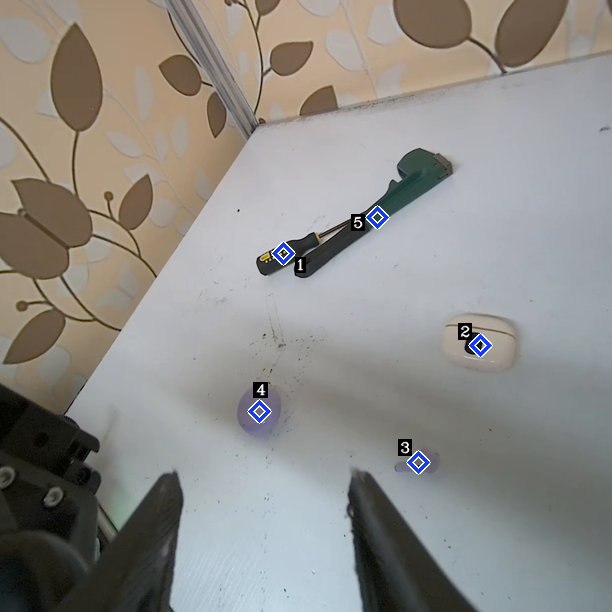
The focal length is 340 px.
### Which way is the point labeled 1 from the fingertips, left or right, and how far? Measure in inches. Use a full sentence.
Lining my fingers up with the point labeled 1 takes a sideways move of 1.3 inches right.

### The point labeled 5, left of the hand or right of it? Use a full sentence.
In the photo, the point labeled 5 is found to the right of the gripper.

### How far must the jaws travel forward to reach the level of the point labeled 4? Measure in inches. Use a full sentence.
The point labeled 4 lies ahead of the gripper tips, along the gripper axis, by 8.3 inches.

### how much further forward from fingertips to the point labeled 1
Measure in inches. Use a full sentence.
The axial distance from the jaws to the point labeled 1 is 15.1 inches.

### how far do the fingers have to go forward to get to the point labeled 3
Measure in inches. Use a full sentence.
In the gripper's forward direction, the gap from the tips to the point labeled 3 measures 5.1 inches.

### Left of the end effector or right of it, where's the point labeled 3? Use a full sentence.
In the photo, the point labeled 3 is found to the right of the gripper.

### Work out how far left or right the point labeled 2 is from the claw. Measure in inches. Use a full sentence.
Centering the tool tip on the point labeled 2 calls for a sideways translation of 7.2 inches right.

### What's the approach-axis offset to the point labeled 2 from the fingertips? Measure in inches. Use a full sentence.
In the pointing direction, the distance still to close between the jaws and the point labeled 2 is 6.9 inches.

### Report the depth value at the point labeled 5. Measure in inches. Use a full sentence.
In camera coordinates, the point labeled 5 has a depth of 17.1 inches.

